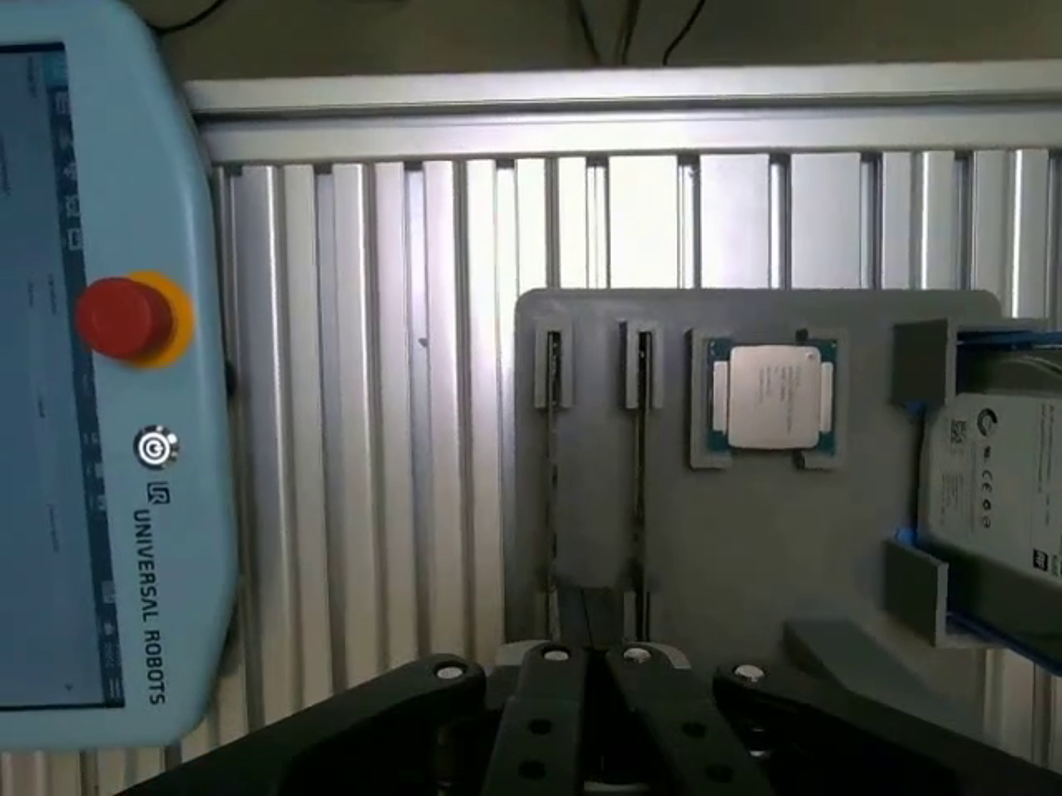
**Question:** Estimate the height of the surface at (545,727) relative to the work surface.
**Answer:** About 21 cm.

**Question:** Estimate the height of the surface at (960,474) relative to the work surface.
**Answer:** About 4 cm.

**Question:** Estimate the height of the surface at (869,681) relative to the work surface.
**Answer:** About 7 cm.

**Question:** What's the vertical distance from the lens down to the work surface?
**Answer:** About 29 cm.

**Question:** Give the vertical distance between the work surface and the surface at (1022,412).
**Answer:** About 7 cm.

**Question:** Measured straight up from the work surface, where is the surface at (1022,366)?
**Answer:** About 7 cm.

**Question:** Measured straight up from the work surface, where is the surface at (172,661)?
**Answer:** About 4 cm.

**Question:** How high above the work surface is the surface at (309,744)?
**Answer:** About 21 cm.

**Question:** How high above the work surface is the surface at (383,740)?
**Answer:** About 20 cm.

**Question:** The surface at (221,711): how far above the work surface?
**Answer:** About 0 cm.

